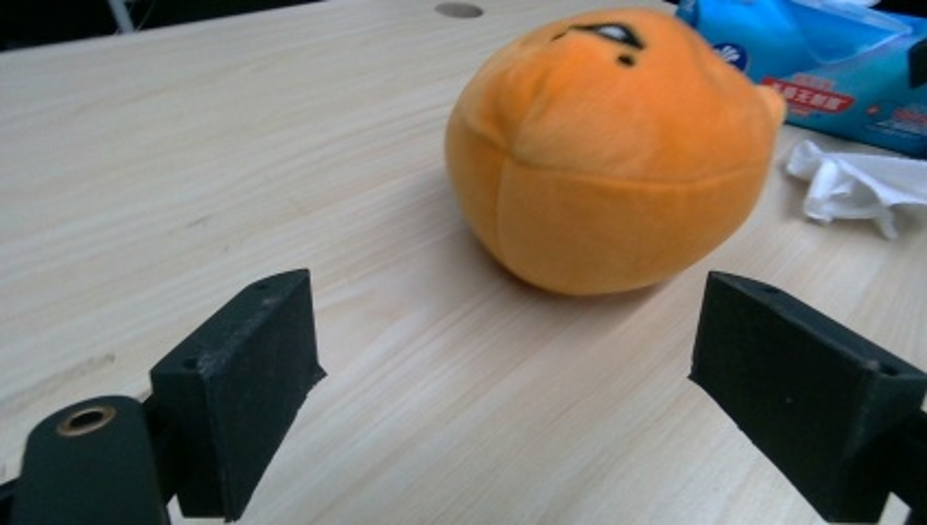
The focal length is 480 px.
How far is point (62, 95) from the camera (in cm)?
30.6
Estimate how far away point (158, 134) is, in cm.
28.3
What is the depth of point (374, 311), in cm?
20.3
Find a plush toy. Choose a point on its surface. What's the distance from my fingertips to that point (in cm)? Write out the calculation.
Where the fingertips would meet: at (503, 294), depth ≈ 11.4 cm
Plush toy: at (613, 143), depth ≈ 14.5 cm
Ahead = object depth - fingertip depth = 14.5 - 11.4 = 3.1 cm
Right of the fingertips ≈ 3.6 cm
Down from the fingertips ≈ -4.4 cm
Straight-line distance = √(ahead² + right² + down²) = √(3.1² + 3.6² + (-4.4)²) = 6.5 cm
